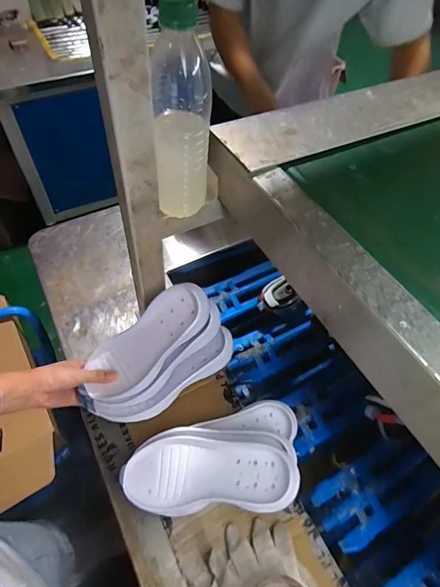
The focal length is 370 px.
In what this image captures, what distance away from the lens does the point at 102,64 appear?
0.939 feet

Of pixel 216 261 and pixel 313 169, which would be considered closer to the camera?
pixel 313 169

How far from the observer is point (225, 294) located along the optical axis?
32.49 inches

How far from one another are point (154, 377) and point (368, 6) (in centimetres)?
86.7

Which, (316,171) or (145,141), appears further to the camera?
(316,171)

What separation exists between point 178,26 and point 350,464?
0.658 meters

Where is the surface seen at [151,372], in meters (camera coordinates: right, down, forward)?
(-0.098, 0.109, 0.534)

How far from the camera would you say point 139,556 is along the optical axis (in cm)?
52.4

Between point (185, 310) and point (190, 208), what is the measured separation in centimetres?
16.0

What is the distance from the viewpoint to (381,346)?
326mm

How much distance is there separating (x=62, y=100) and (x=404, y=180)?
128.4 cm

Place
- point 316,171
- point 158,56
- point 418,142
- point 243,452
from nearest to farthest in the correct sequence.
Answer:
point 158,56 → point 316,171 → point 418,142 → point 243,452

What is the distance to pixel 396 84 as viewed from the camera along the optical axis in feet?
1.672

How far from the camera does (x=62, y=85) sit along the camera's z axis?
48.18 inches

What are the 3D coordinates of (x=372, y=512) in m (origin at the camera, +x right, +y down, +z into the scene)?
(0.232, 0.331, 0.599)

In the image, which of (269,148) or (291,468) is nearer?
(269,148)

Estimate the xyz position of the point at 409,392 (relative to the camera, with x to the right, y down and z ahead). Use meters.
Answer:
(0.152, 0.078, 0.309)

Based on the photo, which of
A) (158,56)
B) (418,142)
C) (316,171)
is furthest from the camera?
(418,142)

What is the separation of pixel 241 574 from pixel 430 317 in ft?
1.356

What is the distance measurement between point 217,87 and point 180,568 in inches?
47.81

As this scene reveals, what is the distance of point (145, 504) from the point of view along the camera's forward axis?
493mm

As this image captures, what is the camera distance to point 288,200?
374mm

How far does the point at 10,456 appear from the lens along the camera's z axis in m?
0.685
